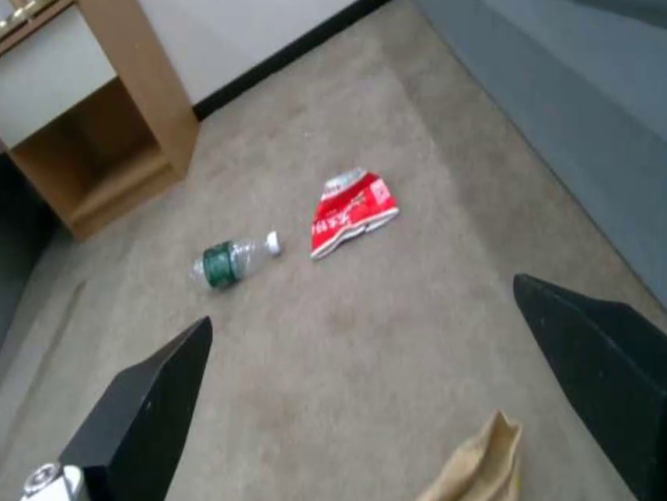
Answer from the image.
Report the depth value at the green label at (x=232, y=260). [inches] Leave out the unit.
28.3
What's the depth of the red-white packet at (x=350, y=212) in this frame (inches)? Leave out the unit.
27.0
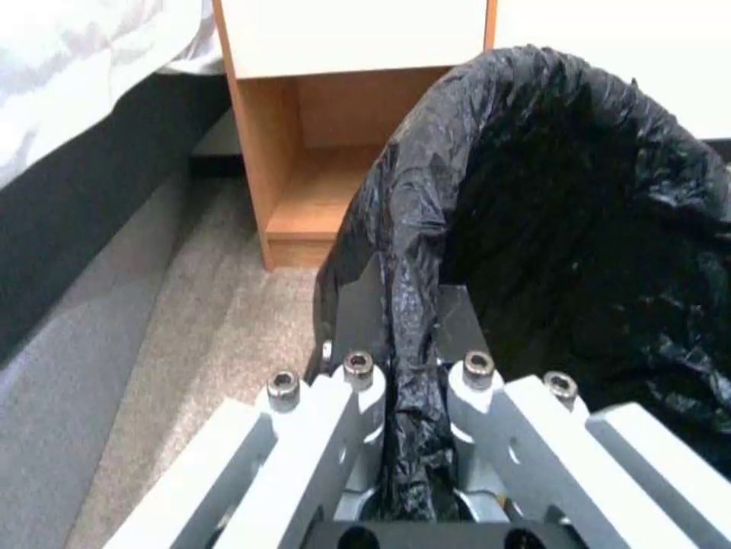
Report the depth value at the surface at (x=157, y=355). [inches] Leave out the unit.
23.4
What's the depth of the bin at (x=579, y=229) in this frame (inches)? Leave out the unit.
8.0
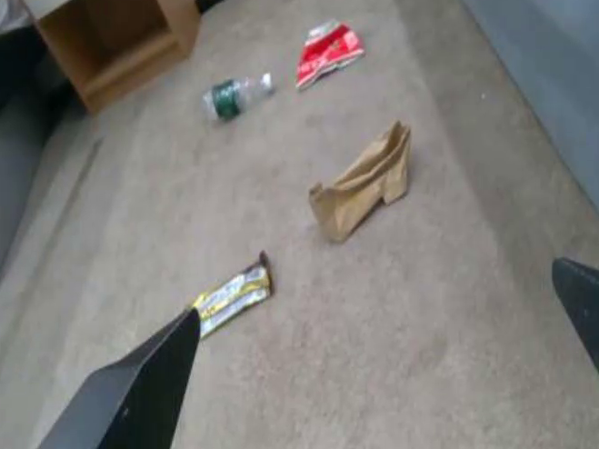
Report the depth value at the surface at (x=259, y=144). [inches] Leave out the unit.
38.5
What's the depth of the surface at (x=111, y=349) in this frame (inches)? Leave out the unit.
31.6
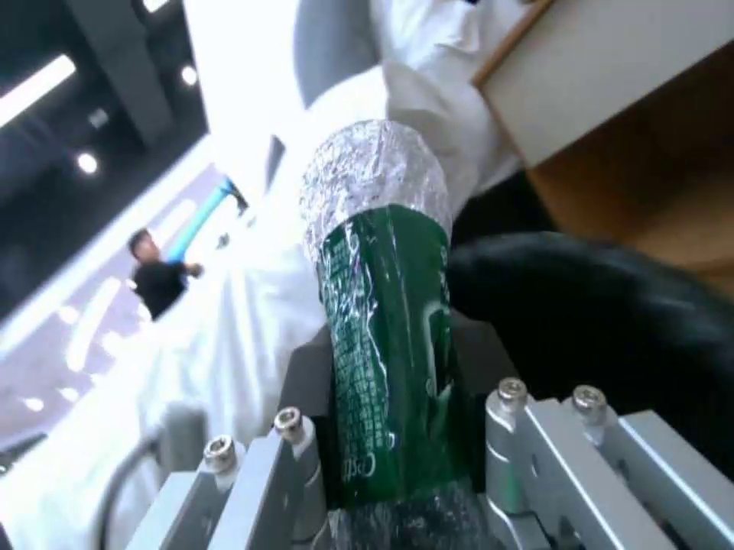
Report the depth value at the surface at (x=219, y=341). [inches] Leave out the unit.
20.8
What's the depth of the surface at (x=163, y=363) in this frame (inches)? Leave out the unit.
20.2
